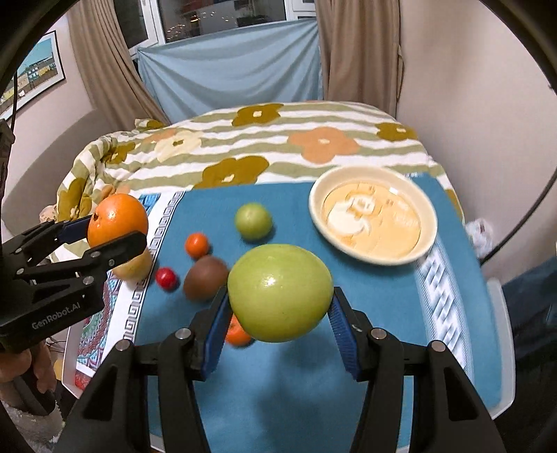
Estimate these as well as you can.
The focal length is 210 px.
Prompt: The plate located at (372, 213) would fall on which page of a book spread, left or right, if the image is printed mirrored?
Response: Left

Prompt: Would panning the wrist camera slightly left bring the plate located at (372, 213) nearer the image centre?
Response: No

